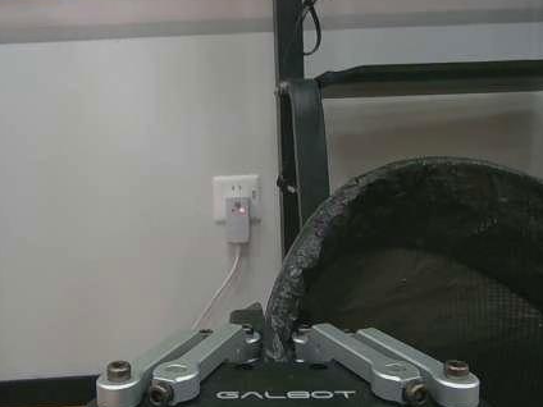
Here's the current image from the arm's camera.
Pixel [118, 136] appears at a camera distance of 89.9 cm.
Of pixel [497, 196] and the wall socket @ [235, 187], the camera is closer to pixel [497, 196].
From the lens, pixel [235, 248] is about 94.8 cm away.
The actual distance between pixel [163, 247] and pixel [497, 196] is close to 75.3 cm.
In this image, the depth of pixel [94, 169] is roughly 90.3 cm.
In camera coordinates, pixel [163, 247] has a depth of 93.6 cm.
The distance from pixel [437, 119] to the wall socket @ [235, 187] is 39.9 cm.
